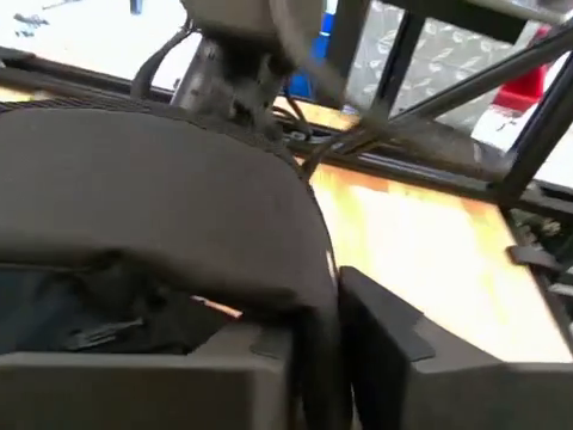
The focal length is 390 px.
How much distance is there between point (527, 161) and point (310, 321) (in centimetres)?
54.7

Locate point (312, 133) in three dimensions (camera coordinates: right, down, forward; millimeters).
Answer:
(38, -120, 573)

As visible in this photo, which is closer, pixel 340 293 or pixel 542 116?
pixel 340 293

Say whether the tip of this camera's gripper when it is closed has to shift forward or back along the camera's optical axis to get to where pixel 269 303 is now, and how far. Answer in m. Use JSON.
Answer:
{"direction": "back", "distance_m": 0.034}

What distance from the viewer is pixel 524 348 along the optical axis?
0.345 metres

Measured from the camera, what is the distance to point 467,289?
0.392 meters

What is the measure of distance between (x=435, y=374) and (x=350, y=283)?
40 millimetres

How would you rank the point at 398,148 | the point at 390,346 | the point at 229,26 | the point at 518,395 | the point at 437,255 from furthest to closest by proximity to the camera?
the point at 398,148 → the point at 437,255 → the point at 229,26 → the point at 390,346 → the point at 518,395

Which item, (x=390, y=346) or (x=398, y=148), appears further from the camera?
(x=398, y=148)

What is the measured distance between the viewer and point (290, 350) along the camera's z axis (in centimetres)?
6.2

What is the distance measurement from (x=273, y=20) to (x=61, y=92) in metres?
0.490

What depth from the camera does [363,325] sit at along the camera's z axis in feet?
0.261

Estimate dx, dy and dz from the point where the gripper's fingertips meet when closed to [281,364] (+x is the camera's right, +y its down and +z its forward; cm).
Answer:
(-1.1, 0.1, -5.6)

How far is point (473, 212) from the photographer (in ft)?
1.686

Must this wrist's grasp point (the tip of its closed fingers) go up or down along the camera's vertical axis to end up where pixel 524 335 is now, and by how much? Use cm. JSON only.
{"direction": "down", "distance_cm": 9.2}

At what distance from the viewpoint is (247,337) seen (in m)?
0.064

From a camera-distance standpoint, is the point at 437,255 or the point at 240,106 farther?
the point at 437,255

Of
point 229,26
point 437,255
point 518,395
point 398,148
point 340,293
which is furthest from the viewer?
point 398,148

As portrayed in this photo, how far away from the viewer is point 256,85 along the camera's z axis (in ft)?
0.759

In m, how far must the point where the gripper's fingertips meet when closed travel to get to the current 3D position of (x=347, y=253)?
0.299

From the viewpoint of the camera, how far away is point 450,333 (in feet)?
0.219

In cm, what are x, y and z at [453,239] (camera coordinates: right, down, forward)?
(19.7, 2.9, 45.6)

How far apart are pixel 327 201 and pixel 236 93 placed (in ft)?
0.867

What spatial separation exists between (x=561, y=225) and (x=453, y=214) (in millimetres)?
202

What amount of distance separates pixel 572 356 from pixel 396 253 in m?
0.180

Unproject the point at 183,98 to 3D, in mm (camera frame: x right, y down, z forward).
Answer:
(-62, -70, 232)

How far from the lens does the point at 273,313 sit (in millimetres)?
73
